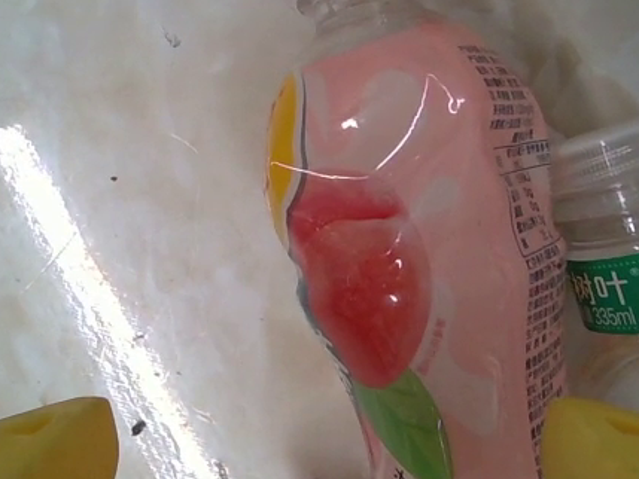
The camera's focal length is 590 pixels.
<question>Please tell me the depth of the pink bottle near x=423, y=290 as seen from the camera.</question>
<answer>11 cm.</answer>
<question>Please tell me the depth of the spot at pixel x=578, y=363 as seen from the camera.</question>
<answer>18 cm.</answer>
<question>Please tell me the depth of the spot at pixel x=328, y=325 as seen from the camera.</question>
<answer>12 cm.</answer>
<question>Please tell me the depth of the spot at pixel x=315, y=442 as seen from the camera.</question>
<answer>19 cm.</answer>
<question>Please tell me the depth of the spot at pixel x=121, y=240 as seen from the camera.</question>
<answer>18 cm.</answer>
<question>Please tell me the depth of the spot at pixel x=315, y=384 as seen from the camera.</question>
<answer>18 cm.</answer>
